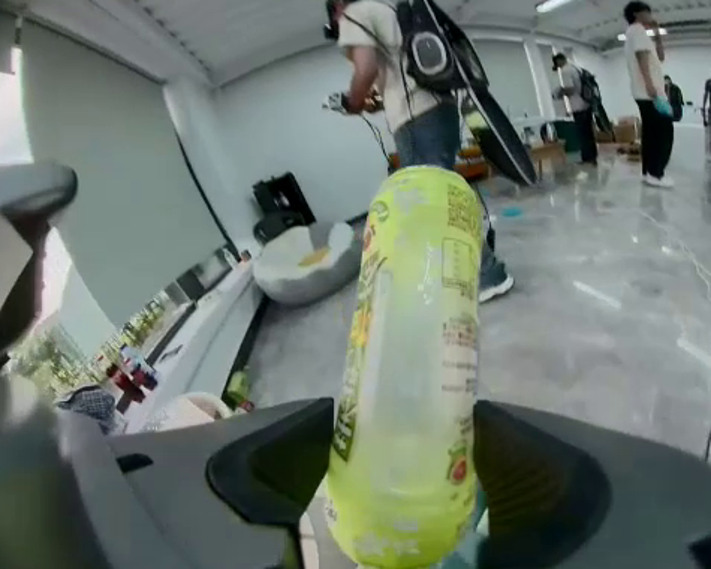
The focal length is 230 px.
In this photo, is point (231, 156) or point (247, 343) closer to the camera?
point (247, 343)

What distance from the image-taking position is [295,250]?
2034 mm

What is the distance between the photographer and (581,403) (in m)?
0.370

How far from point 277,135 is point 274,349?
2.999 metres

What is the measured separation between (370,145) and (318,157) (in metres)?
0.794

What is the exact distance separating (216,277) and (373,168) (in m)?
2.635

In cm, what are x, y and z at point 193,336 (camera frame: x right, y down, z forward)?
(-81.6, 24.6, 103.5)

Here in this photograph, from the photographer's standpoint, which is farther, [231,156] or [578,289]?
[231,156]

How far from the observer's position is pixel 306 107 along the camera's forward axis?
2.789 meters

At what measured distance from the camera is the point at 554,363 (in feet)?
1.662

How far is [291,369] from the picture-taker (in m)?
1.118

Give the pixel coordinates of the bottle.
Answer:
[409, 366]

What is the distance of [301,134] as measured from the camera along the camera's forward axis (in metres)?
2.946

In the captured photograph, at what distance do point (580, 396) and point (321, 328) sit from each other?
123.2 cm

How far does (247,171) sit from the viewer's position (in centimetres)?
303.8

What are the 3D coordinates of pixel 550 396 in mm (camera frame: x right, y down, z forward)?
(530, 315, 442)

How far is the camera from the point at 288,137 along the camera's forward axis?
293.4 cm
